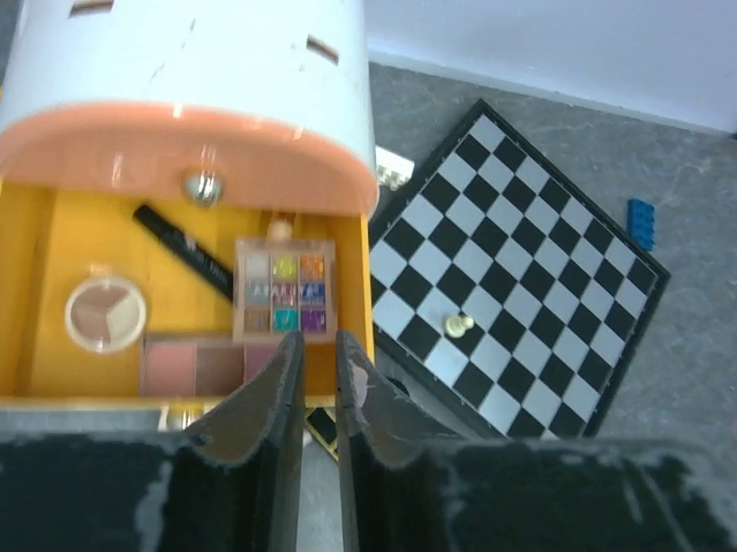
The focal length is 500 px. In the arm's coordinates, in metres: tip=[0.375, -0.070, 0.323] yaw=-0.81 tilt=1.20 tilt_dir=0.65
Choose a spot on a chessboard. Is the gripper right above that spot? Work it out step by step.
Chessboard: at (498, 248)
Spot straight below the gripper: (227, 402)
Gap right in the image ≈ 0.276 m
Gap up in the image ≈ 0.161 m
Image right, in the arm's axes = (cos(yaw), sin(yaw)) = (cos(-0.81), sin(-0.81)) = (0.689, -0.724)
Image up, in the arm's axes = (-sin(yaw), cos(yaw)) = (0.724, 0.689)
Move = gap right × image right + gap up × image up = 0.276 × (0.689, -0.724) + 0.161 × (0.724, 0.689) = (0.307, -0.089) m
New position = tip + move = (0.375, -0.070) + (0.307, -0.089) = (0.682, -0.159) m
Distance to move = √(0.307² + (-0.089)²) = 0.320 m
Lined up (within 0.02 m)? 0.320 ≥ 0.02, so no
